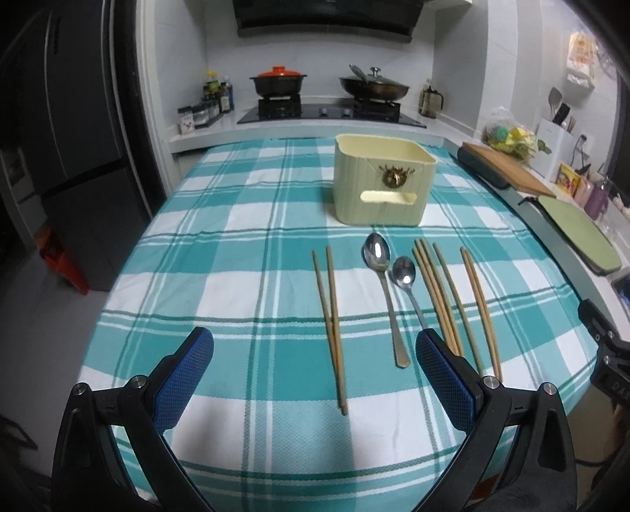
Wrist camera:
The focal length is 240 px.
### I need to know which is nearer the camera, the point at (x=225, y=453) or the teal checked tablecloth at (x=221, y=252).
the point at (x=225, y=453)

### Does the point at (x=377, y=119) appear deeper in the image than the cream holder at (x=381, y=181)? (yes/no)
yes

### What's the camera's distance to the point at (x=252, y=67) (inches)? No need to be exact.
37 inches

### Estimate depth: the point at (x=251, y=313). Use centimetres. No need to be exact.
28 centimetres

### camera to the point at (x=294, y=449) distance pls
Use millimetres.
168 millimetres

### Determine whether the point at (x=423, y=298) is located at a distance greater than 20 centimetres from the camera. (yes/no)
yes

